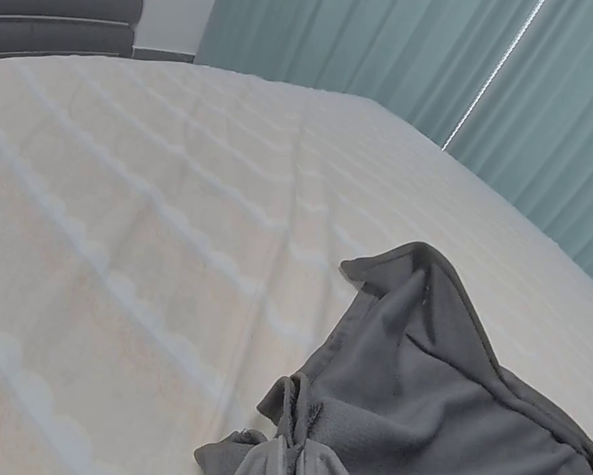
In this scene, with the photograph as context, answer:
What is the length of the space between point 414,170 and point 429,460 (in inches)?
26.23

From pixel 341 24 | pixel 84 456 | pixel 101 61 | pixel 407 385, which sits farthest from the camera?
pixel 341 24

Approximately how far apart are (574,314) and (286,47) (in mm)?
1804

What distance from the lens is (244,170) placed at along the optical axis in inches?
14.58

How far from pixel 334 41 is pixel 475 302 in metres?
1.641

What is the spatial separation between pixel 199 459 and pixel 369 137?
757 mm

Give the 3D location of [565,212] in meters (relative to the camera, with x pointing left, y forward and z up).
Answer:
(-1.172, 1.282, 0.132)

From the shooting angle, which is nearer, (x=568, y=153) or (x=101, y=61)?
(x=101, y=61)

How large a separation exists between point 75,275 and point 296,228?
194 mm

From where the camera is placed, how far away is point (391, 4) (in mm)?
1434

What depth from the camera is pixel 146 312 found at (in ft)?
0.625

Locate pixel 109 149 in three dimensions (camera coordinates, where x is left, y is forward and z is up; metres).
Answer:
(0.172, 0.295, 0.084)

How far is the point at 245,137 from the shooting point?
1.446 feet

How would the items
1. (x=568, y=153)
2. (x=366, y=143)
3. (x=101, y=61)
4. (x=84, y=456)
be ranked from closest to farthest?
(x=84, y=456) < (x=101, y=61) < (x=366, y=143) < (x=568, y=153)

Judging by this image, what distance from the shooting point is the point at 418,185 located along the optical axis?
0.658 meters

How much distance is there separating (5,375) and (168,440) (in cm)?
8.6

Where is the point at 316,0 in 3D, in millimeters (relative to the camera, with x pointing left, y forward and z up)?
(-105, 1615, 1230)

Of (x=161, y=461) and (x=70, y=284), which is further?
(x=70, y=284)

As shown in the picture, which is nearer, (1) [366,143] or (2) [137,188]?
(2) [137,188]

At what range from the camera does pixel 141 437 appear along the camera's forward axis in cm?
13.7

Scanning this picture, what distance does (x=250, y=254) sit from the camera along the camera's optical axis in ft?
0.881

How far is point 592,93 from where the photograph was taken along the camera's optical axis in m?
1.099

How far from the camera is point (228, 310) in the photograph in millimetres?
217
